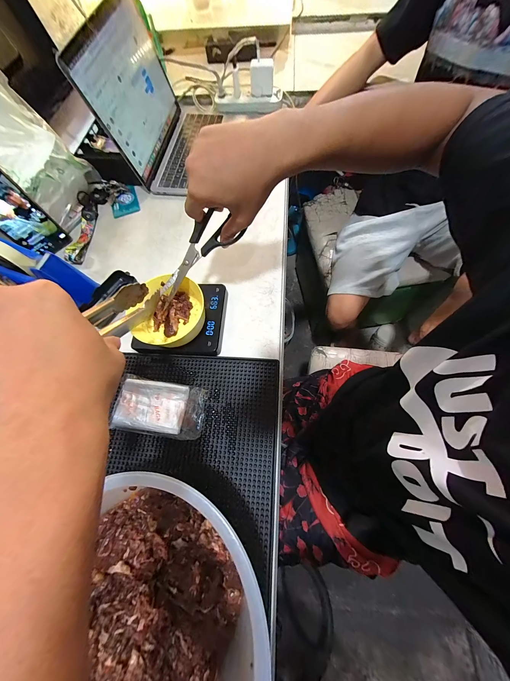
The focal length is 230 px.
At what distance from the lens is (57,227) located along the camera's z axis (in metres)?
0.455

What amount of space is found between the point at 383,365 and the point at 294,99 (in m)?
0.758

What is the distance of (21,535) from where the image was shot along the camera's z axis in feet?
0.253

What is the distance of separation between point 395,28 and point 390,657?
1744mm

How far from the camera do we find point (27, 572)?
2.85 inches

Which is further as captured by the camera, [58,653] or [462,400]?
[462,400]

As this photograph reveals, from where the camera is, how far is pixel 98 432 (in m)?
0.114

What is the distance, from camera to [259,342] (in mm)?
376

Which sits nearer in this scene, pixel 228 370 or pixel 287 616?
pixel 228 370

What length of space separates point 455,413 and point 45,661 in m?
0.299

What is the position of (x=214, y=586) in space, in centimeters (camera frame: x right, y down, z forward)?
(-4.1, 24.9, 23.0)

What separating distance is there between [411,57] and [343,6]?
335mm

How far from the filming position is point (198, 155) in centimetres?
22.5

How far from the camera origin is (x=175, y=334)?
366 mm

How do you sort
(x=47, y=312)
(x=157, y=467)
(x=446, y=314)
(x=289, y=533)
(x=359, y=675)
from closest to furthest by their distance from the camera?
1. (x=47, y=312)
2. (x=157, y=467)
3. (x=289, y=533)
4. (x=446, y=314)
5. (x=359, y=675)

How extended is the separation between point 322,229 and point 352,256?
0.223 m

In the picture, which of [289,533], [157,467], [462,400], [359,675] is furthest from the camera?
[359,675]

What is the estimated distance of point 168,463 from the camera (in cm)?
32.0

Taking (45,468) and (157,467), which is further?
(157,467)

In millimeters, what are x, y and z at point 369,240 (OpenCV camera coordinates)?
(333, -291, 657)

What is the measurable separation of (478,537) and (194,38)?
1.293 metres

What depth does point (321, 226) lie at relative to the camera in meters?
0.823

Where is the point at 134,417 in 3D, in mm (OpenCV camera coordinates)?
(-173, 111, 326)
